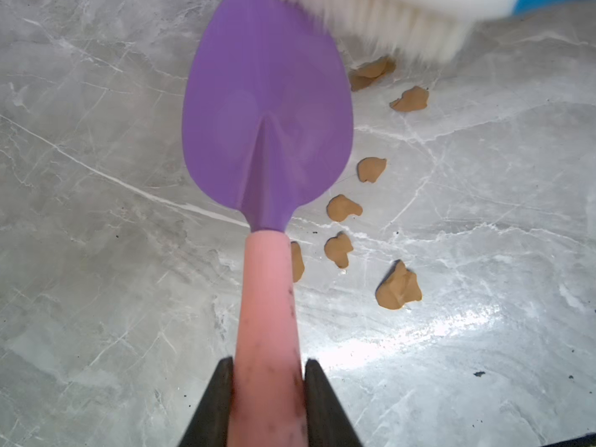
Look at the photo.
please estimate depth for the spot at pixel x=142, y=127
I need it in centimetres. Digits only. 26
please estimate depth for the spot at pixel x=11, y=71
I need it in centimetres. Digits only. 26
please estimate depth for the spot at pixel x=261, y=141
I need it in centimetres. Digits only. 11
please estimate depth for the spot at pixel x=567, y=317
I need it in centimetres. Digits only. 25
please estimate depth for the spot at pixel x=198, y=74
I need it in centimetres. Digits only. 11
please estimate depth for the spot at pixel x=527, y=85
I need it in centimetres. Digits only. 26
